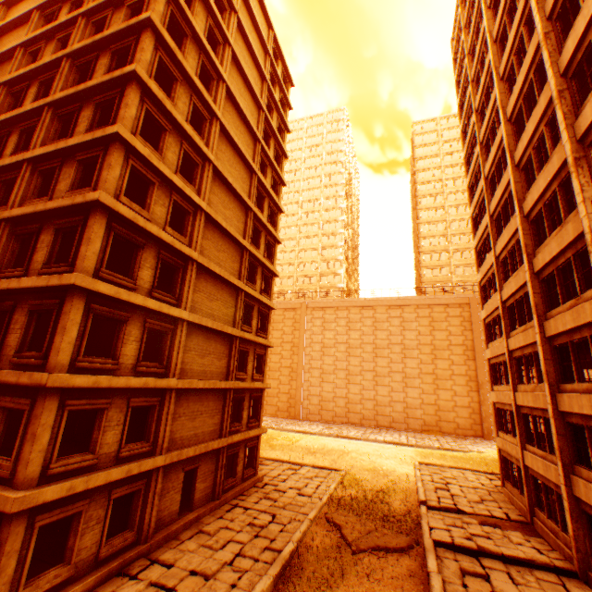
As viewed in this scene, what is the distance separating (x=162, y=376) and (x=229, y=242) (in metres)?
9.11

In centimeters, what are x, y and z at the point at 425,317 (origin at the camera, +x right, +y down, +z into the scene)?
(1893, 317, 4312)

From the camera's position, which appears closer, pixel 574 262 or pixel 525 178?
pixel 574 262

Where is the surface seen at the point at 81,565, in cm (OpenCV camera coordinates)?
(-692, 872, 957)

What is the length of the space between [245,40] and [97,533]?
2919cm

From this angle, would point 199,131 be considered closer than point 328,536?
No

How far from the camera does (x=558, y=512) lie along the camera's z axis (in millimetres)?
12789

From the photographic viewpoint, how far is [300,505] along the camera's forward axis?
16.9m

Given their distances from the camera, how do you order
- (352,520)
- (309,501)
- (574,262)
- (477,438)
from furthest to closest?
(477,438) > (309,501) > (352,520) > (574,262)

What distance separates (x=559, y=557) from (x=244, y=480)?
15.8 metres

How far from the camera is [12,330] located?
33.9ft

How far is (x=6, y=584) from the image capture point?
304 inches

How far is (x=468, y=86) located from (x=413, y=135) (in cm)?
4332

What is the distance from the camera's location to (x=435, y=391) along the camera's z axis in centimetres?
4009

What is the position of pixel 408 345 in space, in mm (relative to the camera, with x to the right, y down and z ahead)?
(16267, 7163, 42844)

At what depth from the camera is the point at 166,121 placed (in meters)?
13.7

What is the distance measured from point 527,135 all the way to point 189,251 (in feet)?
55.8

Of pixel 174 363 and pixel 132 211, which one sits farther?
pixel 174 363

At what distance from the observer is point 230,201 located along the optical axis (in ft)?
62.4

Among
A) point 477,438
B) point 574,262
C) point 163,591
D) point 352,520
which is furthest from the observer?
point 477,438

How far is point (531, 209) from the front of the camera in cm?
1407

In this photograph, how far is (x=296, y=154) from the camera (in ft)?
236

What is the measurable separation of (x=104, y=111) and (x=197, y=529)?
19175mm
